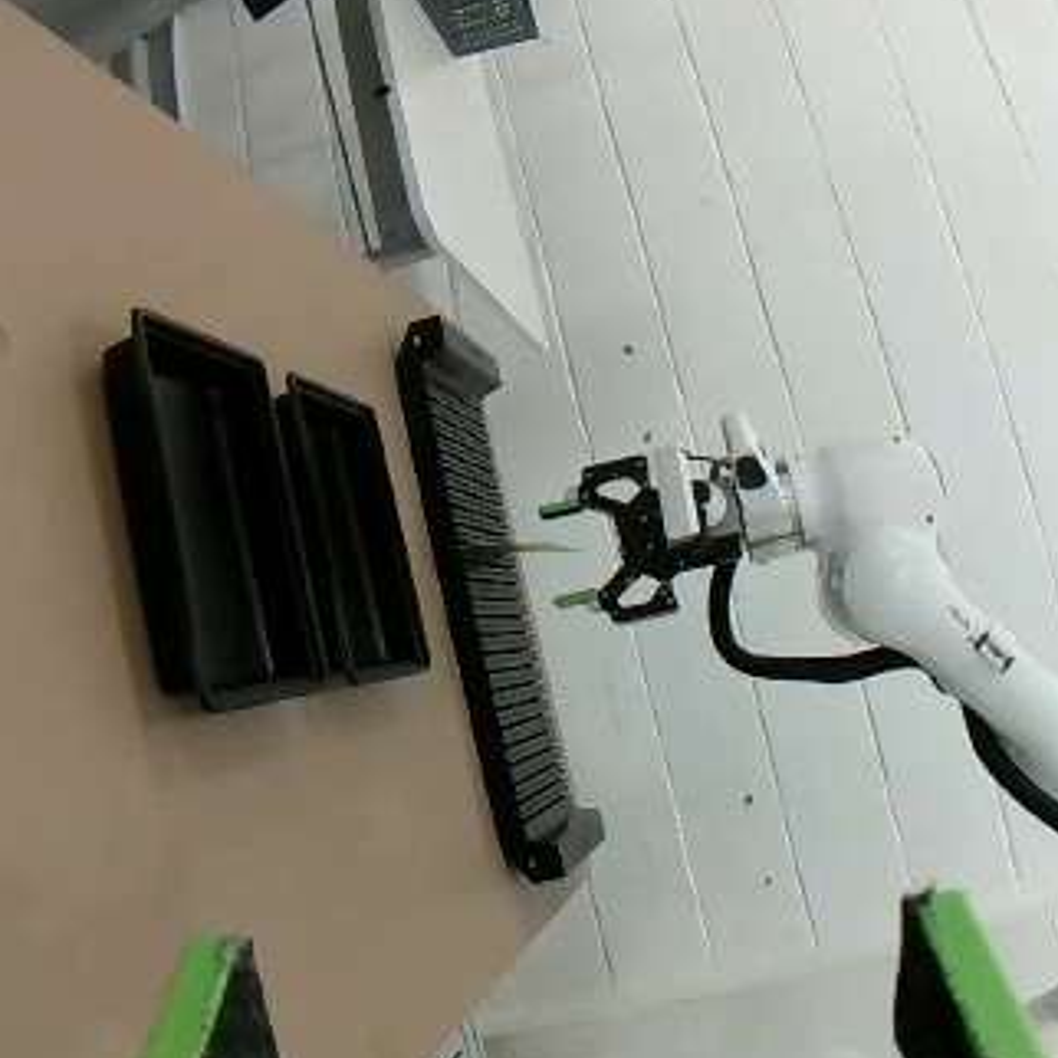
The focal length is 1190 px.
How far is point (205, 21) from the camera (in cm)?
239.2
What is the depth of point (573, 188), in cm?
222.0
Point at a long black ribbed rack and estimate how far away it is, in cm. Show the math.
Position in the image: (441, 369)
Endpoints: (430, 319), (560, 875)
Size in the image = √((560 - 430)² + (875 - 319)²) = 571 px
True size ≈ 47.0 cm
Depth = focal length · true size / size in the image = 1190 · 47.0 / 571 = 98.0 cm
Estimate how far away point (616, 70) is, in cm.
222.5
